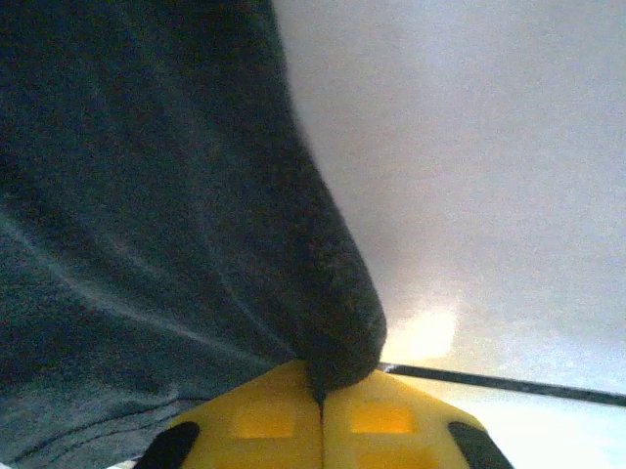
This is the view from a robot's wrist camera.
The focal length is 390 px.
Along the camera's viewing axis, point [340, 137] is 3 in out.
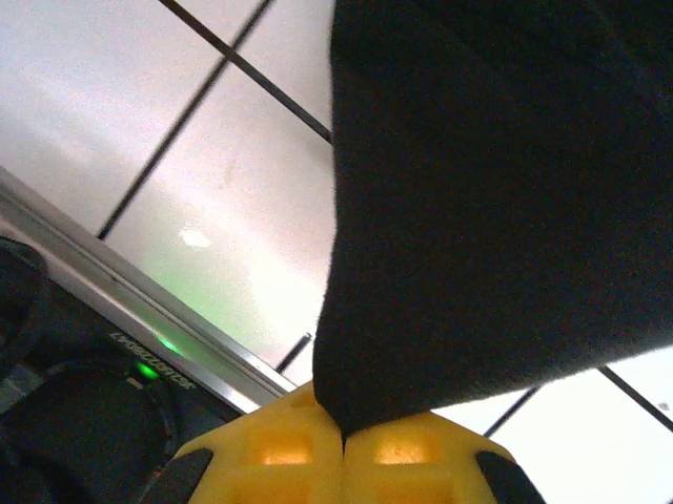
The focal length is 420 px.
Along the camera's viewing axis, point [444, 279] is 6 in out.
